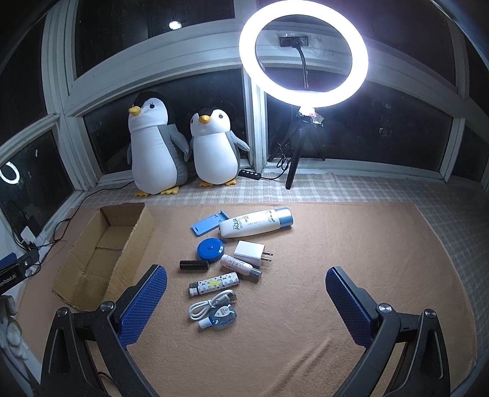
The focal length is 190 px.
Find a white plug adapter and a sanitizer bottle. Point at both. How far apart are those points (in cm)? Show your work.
White plug adapter: at (250, 253), depth ~ 30.8 cm
Sanitizer bottle: at (221, 317), depth ~ 23.2 cm
Gap in the image plane ~ 8.9 cm
Depth gap = 30.8 - 23.2 = 7.6 cm
Distance = sqrt(gap in the image plane**2 + depth gap**2) = sqrt(8.9**2 + 7.6**2) = 11.7 cm
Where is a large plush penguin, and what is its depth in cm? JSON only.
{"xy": [158, 165], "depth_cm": 45.3}
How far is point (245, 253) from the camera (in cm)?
30.8
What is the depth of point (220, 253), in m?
0.325
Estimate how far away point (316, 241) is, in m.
0.344
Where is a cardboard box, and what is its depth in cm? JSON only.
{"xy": [99, 269], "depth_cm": 30.4}
